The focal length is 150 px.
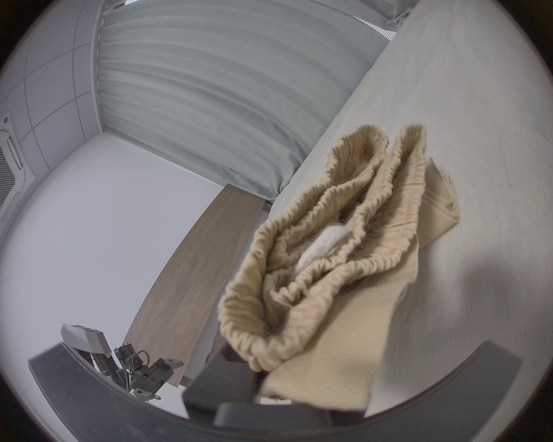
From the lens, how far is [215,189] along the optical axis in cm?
136.1

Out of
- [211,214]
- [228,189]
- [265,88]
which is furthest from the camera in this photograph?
[228,189]

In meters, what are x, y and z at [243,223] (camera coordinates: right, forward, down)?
(-0.258, 1.197, 0.021)

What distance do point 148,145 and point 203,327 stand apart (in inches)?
67.67

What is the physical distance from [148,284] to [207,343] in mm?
501

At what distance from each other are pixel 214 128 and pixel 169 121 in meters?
0.470

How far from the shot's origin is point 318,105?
0.765m

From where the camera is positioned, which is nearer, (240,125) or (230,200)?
(240,125)

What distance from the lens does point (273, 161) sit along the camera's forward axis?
1119 mm

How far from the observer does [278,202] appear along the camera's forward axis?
3.698 feet

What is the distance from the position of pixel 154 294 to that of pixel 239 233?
2.319ft

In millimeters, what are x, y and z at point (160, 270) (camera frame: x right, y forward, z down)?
(-745, 818, 315)

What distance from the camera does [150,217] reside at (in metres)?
0.977

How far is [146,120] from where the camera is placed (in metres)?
1.007

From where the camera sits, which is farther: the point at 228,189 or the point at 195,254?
the point at 228,189

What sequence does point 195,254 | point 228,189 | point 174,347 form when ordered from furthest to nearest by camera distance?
point 228,189 → point 195,254 → point 174,347

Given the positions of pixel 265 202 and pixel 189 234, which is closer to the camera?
pixel 189 234

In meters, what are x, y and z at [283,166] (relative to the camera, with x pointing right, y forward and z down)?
(0.053, 1.120, -0.406)

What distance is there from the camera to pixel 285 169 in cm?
113.5

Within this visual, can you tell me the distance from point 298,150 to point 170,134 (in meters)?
1.127

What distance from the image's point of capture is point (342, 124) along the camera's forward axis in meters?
0.506

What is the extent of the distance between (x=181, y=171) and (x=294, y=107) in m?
1.175

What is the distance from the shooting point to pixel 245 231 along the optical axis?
116.4 centimetres
